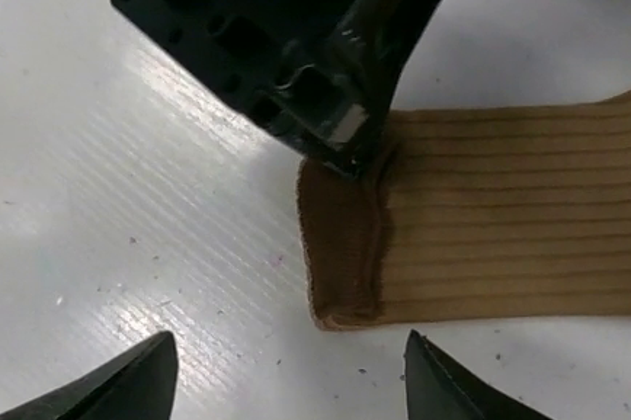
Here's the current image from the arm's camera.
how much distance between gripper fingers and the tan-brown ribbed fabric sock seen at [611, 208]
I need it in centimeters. 13.0 cm
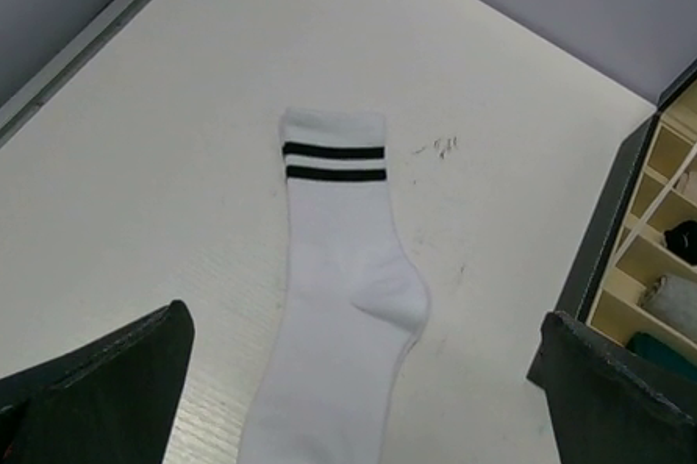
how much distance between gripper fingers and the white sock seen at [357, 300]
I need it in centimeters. 24.9 cm
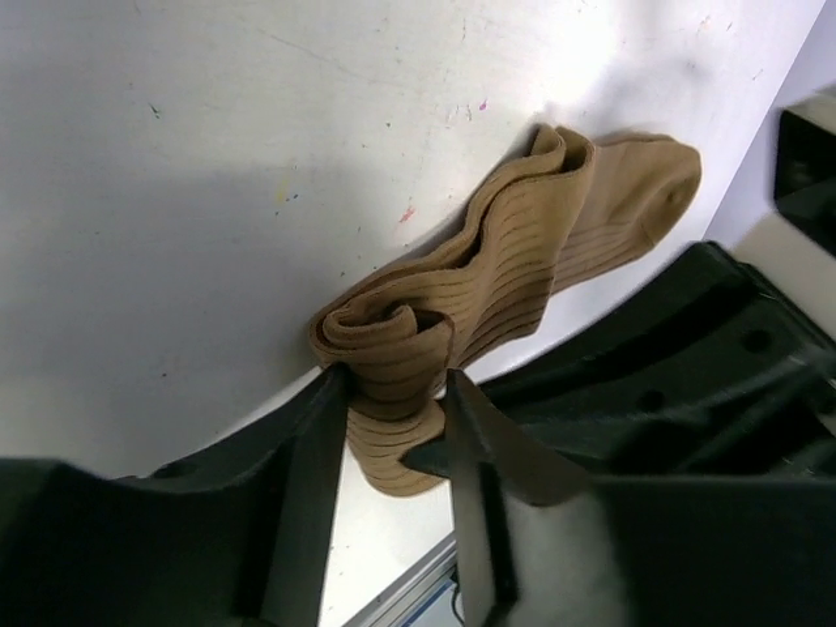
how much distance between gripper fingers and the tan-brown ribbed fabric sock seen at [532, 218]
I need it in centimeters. 8.6 cm
